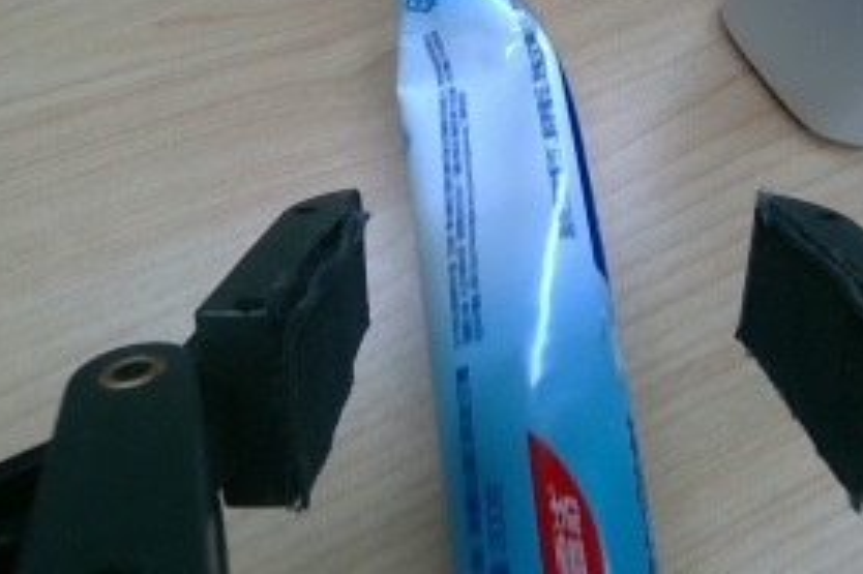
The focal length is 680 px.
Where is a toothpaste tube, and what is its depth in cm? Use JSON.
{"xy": [532, 404], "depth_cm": 12.5}
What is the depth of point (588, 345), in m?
0.130
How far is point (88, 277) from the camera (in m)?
0.178
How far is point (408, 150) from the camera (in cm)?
16.8
